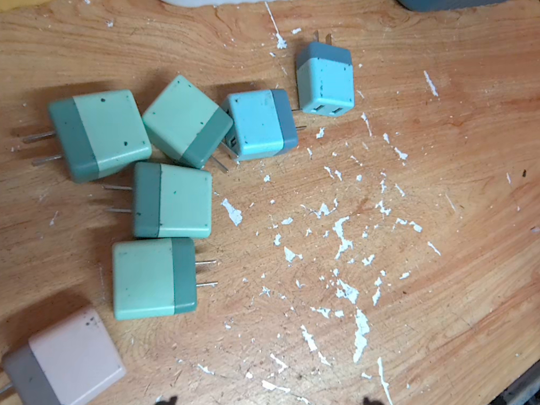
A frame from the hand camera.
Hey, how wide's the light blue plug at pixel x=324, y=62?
0.044 metres
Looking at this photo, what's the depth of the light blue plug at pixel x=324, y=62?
0.278 metres
